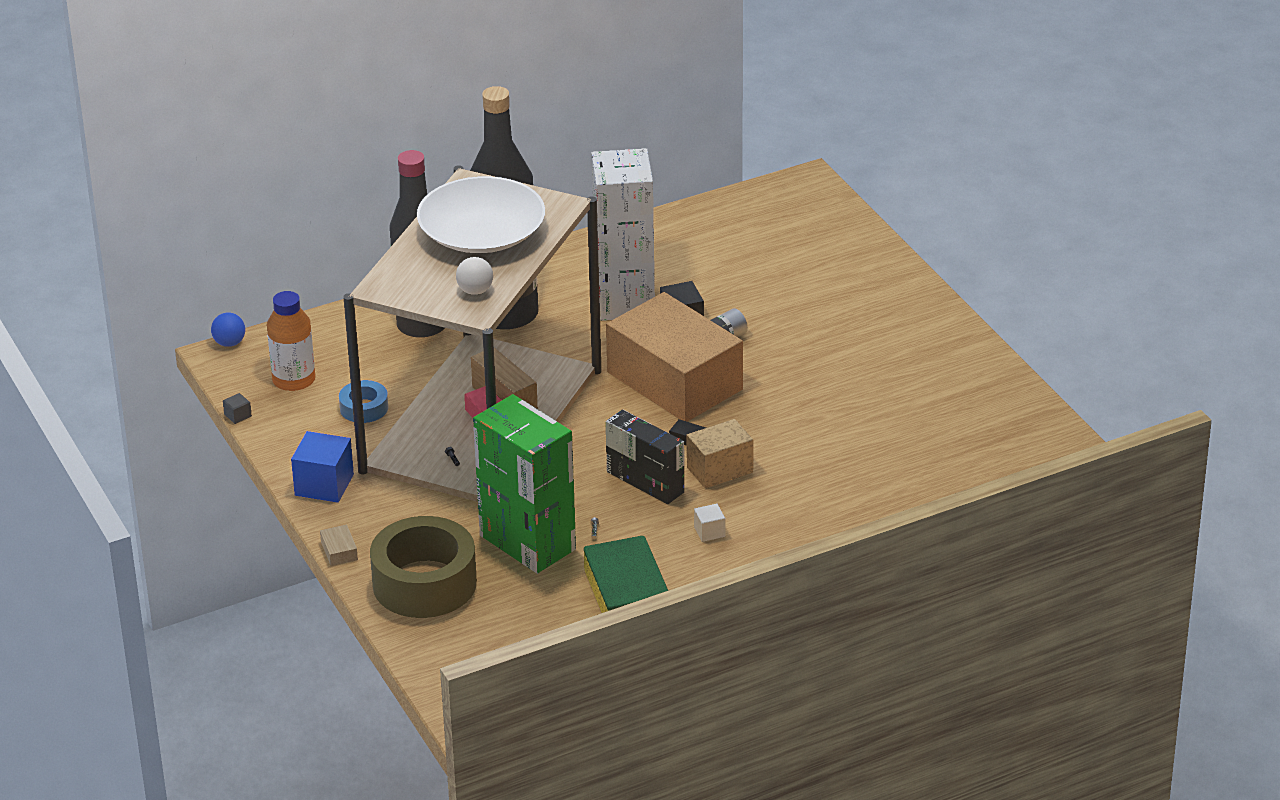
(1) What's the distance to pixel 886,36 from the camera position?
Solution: Maybe 5.6 meters.
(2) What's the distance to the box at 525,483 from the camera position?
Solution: Maybe 3.5 meters.
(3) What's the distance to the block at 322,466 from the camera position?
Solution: Maybe 3.7 meters.
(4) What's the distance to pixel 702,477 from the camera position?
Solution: Maybe 3.7 meters.
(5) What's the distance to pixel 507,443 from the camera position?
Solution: Maybe 3.5 meters.
